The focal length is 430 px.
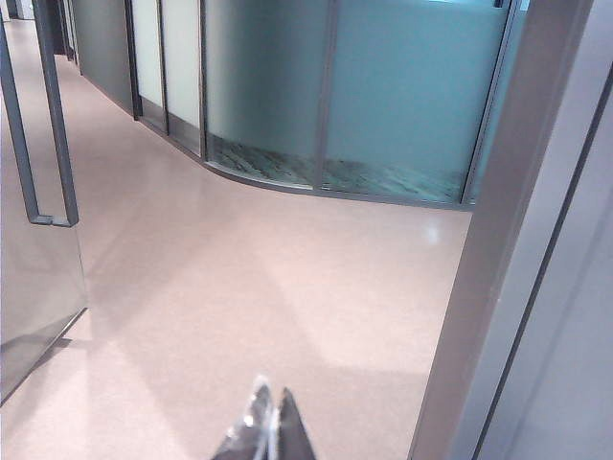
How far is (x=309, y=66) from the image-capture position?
8.243ft

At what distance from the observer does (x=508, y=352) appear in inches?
14.01

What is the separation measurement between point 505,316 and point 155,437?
1.059m

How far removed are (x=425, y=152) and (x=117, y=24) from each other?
281.8cm

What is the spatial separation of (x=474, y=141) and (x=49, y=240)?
2221 mm

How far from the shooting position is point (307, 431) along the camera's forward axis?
3.874 feet

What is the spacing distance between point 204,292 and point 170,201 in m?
0.936

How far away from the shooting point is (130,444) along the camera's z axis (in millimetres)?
1093

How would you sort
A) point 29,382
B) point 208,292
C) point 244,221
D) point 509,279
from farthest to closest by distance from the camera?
point 244,221 → point 208,292 → point 29,382 → point 509,279

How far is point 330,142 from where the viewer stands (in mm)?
2692

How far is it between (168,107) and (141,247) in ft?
5.893

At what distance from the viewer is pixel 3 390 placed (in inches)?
46.00

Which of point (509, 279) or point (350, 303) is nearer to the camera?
point (509, 279)

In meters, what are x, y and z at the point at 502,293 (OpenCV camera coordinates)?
(0.143, 0.048, 0.332)

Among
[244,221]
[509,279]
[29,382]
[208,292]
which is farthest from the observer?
[244,221]

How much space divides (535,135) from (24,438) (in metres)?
1.303

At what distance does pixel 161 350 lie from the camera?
1.397 m

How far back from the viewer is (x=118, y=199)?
7.915ft

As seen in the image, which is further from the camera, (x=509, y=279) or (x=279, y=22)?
(x=279, y=22)

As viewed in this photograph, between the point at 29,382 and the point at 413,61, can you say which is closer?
the point at 29,382

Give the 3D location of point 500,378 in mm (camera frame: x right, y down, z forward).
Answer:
(157, 124, 370)

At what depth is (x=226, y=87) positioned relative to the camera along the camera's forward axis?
2754 millimetres

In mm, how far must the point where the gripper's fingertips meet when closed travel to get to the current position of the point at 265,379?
1285

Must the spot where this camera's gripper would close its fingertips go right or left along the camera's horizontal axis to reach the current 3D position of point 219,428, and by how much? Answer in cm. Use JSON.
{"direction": "left", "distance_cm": 24.2}

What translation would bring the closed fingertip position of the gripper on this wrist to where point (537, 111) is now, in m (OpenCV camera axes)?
(0.158, -0.118, 0.197)

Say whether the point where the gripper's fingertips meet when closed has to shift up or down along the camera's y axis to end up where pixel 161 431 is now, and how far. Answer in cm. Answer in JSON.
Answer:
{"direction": "down", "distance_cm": 48.2}

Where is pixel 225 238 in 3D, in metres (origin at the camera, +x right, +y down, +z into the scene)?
(-0.435, 0.034, 2.123)
